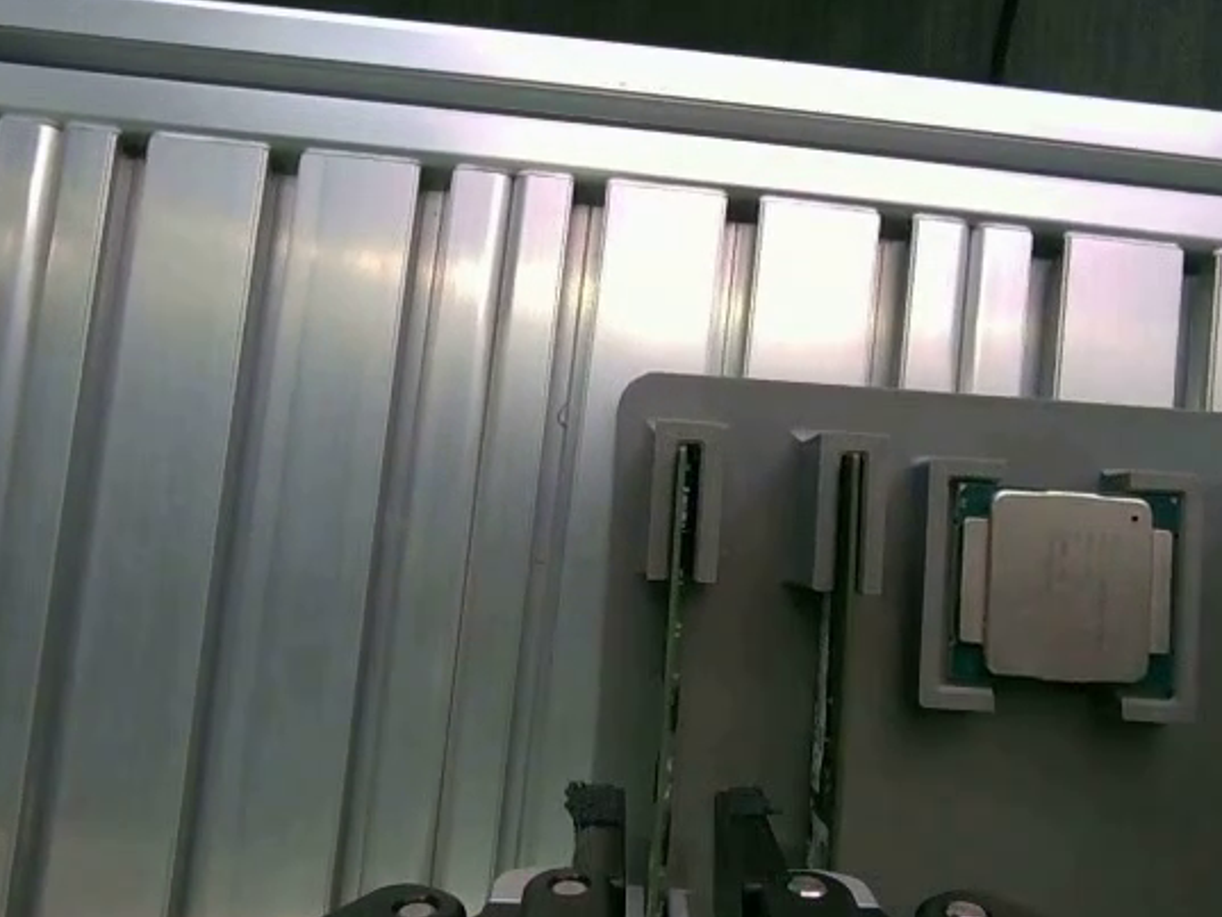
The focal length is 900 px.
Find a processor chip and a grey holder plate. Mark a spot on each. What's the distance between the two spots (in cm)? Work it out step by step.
Processor chip: at (1070, 554), depth ≈ 20.4 cm
Grey holder plate: at (1116, 822), depth ≈ 21.4 cm
Difference across the image ≈ 6.8 cm
Depth difference = 21.4 - 20.4 = 1.0 cm
Total distance = √(difference across the image² + depth difference²) = √(6.8² + 1.0²) = 6.9 cm
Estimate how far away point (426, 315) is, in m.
0.23
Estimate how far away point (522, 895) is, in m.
0.11
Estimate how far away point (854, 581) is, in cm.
19.6
